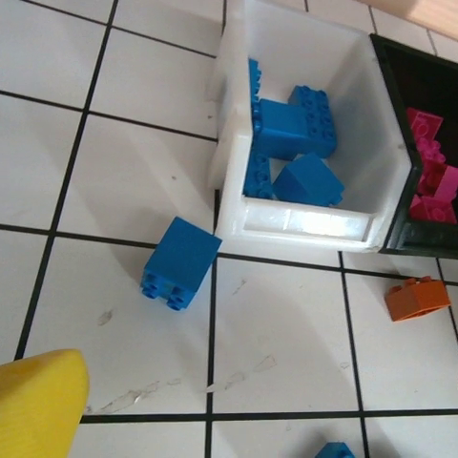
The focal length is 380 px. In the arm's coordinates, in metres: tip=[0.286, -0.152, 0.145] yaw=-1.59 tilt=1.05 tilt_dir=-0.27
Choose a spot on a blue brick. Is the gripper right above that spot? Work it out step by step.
Blue brick: pixel (180, 262)
Where the gripper would land: (174, 414)
Gap right in the image ~ -0.011 m
Gap up in the image ~ 0.075 m
Image right, in the arm's axes = (cos(yaw), sin(yaw)) = (cos(-1.59), sin(-1.59)) = (-0.019, -1.000)
Image up, in the arm's axes = (-sin(yaw), cos(yaw)) = (1.000, -0.019)
Move = gap right * image right + gap up * image up = -0.011 * (-0.019, -1.000) + 0.075 * (1.000, -0.019) = (0.075, 0.010) m
Target = tip + move = (0.286, -0.152) + (0.075, 0.010) = (0.361, -0.142) m
Distance to move = sqrt(0.075**2 + 0.010**2) = 0.076 m
Lined up (within 0.02 m)? 0.076 >= 0.02, so no
